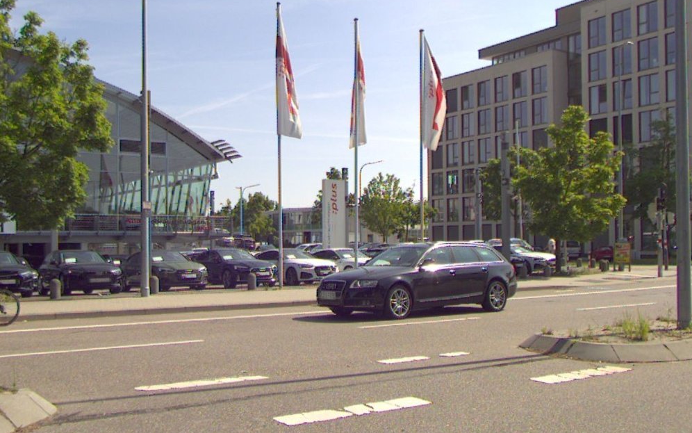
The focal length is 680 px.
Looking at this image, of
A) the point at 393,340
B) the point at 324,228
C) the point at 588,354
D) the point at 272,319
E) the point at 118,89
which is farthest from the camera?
the point at 118,89

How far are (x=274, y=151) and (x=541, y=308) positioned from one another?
32.9 feet

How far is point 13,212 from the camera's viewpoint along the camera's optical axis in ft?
50.2

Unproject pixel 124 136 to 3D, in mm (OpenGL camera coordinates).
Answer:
(-14733, 5104, -43871)

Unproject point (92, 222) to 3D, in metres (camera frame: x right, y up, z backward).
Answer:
(-16.11, -0.31, -41.59)

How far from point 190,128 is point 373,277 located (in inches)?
1070

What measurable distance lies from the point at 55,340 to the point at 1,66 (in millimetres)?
10157

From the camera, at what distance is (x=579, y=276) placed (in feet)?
84.5

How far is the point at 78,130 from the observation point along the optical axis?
18314 mm

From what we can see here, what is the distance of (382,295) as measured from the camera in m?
13.5

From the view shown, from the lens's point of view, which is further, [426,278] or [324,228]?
[324,228]

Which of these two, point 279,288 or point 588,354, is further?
point 279,288

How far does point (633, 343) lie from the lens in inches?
337

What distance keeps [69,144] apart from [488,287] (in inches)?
412

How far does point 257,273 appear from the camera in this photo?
913 inches

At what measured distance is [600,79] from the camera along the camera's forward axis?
7857 cm

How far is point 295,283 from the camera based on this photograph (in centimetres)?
2054

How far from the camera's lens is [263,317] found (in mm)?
12594

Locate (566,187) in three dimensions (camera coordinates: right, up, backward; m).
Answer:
(9.19, 1.19, -30.72)

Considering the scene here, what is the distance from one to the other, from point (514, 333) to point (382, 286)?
11.4 feet

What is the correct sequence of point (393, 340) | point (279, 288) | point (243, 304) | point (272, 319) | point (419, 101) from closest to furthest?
point (393, 340), point (272, 319), point (243, 304), point (279, 288), point (419, 101)

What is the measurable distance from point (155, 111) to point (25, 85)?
68.9 ft

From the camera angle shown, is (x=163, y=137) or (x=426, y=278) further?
(x=163, y=137)
